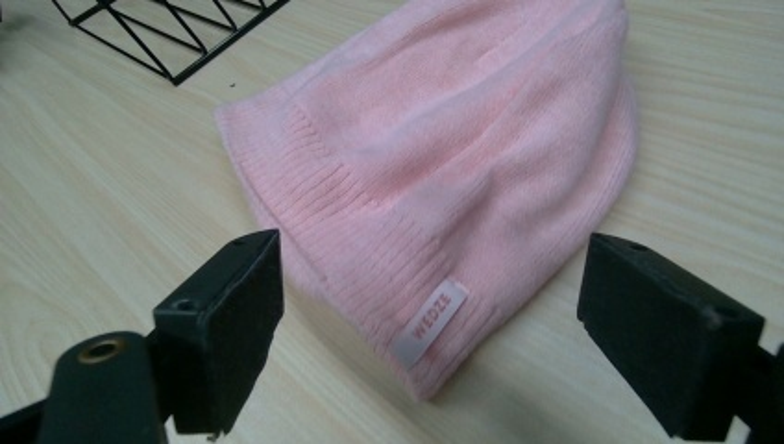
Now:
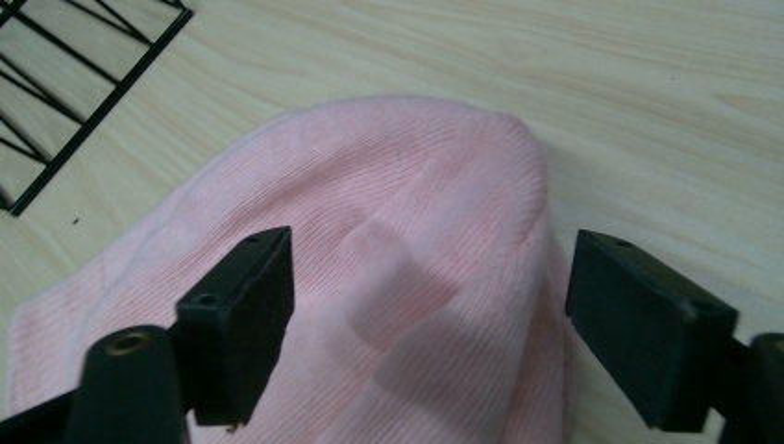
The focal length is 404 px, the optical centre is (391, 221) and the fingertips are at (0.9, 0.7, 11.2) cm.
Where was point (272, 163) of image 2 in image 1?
[441, 4]
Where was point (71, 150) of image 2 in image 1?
[224, 46]
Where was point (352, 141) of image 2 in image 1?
out of view
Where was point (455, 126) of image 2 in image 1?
out of view
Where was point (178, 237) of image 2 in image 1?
[363, 51]
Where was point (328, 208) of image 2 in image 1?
[474, 37]
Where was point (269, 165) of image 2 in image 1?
[442, 2]
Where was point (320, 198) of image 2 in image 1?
[468, 31]
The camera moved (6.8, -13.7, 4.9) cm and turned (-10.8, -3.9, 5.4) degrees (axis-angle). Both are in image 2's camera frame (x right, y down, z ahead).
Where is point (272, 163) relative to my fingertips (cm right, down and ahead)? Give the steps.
Same point in image 1: (441, 4)
Lens distortion: small
Corrected for the turn = (441, 4) rotated by (10.8, 3.9, -5.4) degrees = (450, -116)
Parallax in y = -116 - 163 = -279 px
Pixels from centre = -116 - 221 = -337 px
Depth = (focal length * move down - pixels from centre * move ahead) / parallax = (404 * (-13.7) - (-337) * 4.9) / (-279) = (-5534.8 - (-1651.3)) / (-279) = -3883.5 / (-279) = 13.9 cm
Right of the camera = (x - centre x) * depth / focal length = (272 - 391) * 13.9 / 404 = -4.1 cm
Down from the camera = (y - centre y) * depth / focal length = (163 - 221) * 13.9 / 404 = -2.0 cm
Offset = (right, down, depth) - fingertips = (-4.1, -2.0, 13.9) - (0.9, 0.7, 11.2) = (-5.0, -2.7, 2.7) cm
Is that point where the fingertips would close? no
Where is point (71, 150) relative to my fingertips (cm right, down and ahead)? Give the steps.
Same point in image 1: (224, 46)
Lens distortion: small
Corrected for the turn = (224, 46) rotated by (10.8, 3.9, -5.4) degrees = (220, -29)
Parallax in y = -29 - 150 = -179 px
Pixels from centre = -29 - 221 = -250 px
Depth = (focal length * move down - pixels from centre * move ahead) / parallax = (404 * (-13.7) - (-250) * 4.9) / (-179) = (-5534.8 - (-1225)) / (-179) = -4309.8 / (-179) = 24.1 cm
Right of the camera ~ -19.4 cm
Down from the camera ~ -4.3 cm
Offset = (right, down, depth) - fingertips = (-19.4, -4.3, 24.1) - (0.9, 0.7, 11.2) = (-20.3, -5.0, 12.9) cm
Is that point where the fingertips would close? no
